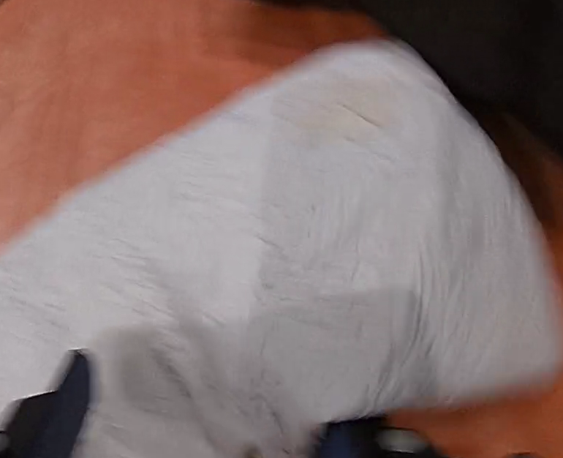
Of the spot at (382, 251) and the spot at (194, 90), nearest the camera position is the spot at (382, 251).
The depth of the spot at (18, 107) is 28 centimetres.
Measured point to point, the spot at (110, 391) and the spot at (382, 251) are 8 centimetres apart.
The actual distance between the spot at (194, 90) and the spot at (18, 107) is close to 16 centimetres.
